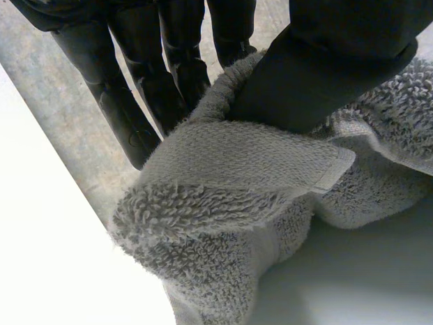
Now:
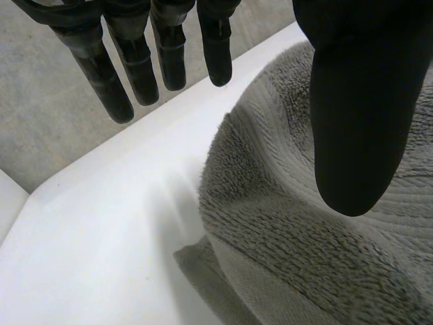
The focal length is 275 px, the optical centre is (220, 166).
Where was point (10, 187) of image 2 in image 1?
[103, 236]
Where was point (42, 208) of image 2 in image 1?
[127, 260]
